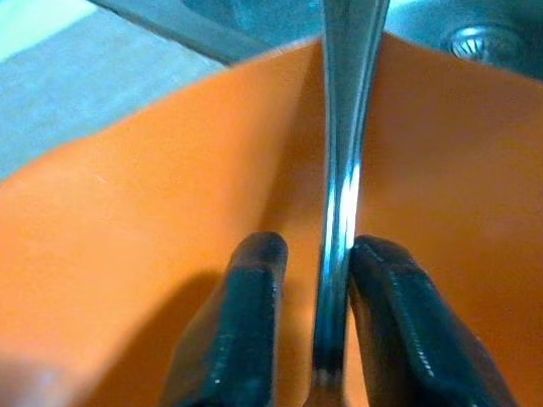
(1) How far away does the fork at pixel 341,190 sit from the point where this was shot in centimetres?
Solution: 9.8 cm
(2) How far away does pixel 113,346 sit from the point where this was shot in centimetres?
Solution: 11.5 cm
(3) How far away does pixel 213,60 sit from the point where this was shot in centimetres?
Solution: 24.8 cm
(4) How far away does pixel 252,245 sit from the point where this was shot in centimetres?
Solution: 9.2 cm
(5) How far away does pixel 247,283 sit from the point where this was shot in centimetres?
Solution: 7.0 cm
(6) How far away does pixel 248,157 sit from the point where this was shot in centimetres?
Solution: 12.1 cm
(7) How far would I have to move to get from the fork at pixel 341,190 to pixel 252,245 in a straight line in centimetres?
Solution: 2.6 cm
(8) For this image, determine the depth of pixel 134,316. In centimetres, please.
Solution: 11.8 cm
